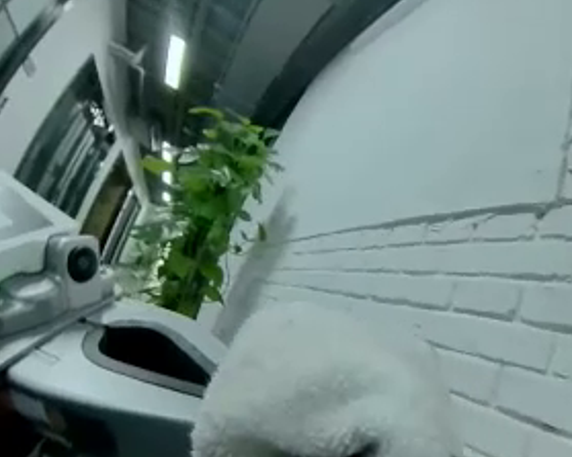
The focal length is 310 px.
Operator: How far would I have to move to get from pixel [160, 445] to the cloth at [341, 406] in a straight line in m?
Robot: 0.07 m.
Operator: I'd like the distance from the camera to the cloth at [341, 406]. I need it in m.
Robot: 0.07 m.
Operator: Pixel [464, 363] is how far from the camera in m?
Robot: 0.36 m.
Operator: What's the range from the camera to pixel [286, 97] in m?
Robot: 3.88 m.
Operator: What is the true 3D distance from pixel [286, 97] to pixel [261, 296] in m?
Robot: 3.11 m.
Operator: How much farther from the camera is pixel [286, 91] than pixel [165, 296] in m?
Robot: 2.40 m.
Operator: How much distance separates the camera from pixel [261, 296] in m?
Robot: 1.38 m.
